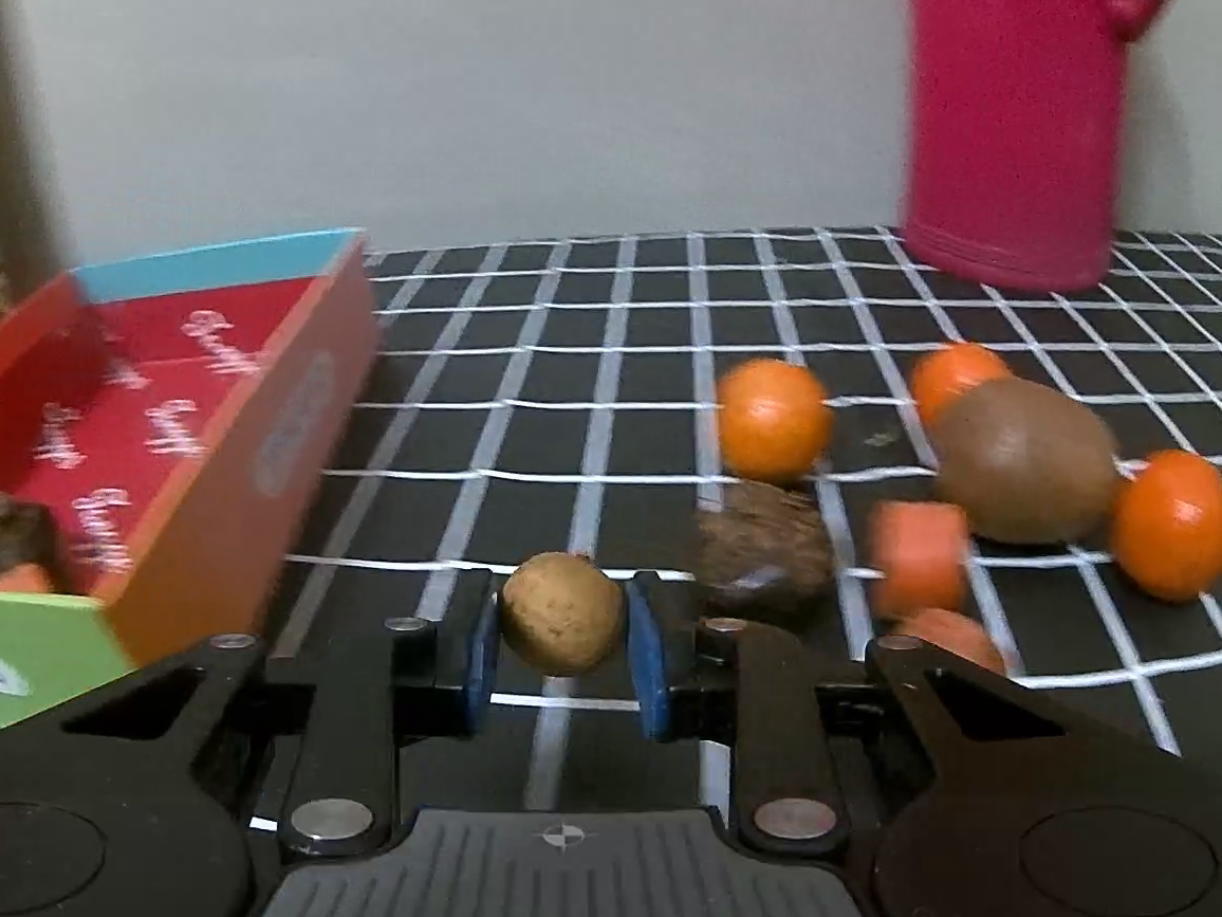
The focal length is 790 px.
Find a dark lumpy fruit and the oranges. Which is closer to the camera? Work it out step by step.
Dark lumpy fruit: at (759, 549), depth: about 19.4 cm
Oranges: at (773, 417), depth: about 23.2 cm
Comparison: 19.4 < 23.2
Closer to the camera: dark lumpy fruit
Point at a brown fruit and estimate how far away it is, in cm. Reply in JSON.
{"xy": [1023, 475], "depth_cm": 19.3}
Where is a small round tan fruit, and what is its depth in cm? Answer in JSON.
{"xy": [561, 612], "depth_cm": 12.3}
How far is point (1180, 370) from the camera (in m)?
0.280
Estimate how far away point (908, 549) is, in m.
0.180
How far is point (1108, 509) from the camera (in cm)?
18.8
